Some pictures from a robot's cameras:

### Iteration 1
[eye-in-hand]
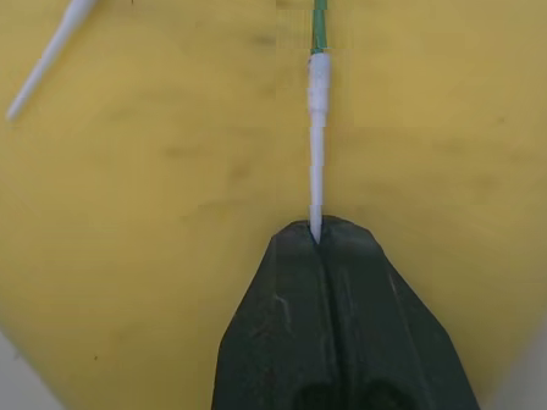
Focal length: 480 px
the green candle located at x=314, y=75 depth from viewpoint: 11cm
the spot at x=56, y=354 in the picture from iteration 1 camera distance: 10cm

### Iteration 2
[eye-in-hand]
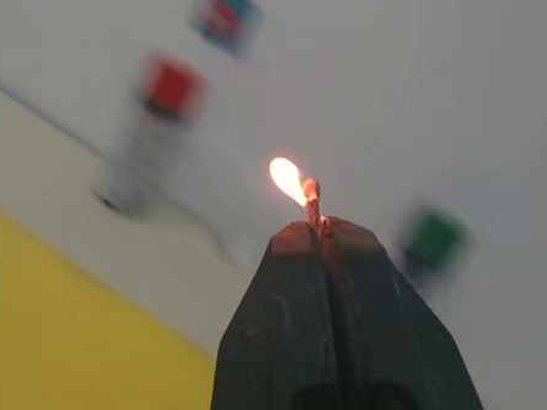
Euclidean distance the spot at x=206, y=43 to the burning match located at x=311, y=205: 58cm
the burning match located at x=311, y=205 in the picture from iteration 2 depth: 11cm
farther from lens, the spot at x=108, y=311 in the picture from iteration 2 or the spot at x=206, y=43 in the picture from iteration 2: the spot at x=206, y=43 in the picture from iteration 2
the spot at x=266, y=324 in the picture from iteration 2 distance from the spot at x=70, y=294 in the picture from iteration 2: 37cm
